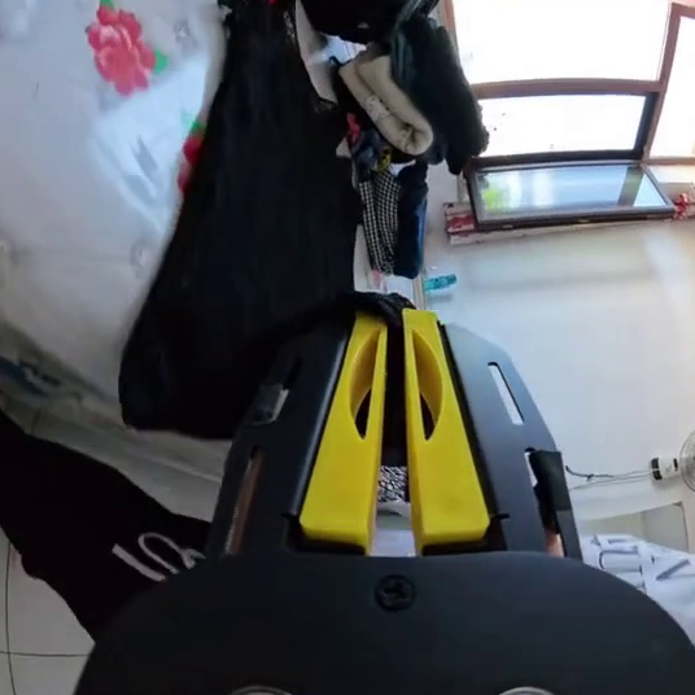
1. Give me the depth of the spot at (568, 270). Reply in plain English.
Depth: 2.12 meters.
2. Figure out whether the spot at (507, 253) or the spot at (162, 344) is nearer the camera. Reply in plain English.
The spot at (162, 344), it seems.
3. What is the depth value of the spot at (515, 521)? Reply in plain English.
0.06 meters or so.
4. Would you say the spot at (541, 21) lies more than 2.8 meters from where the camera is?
nope
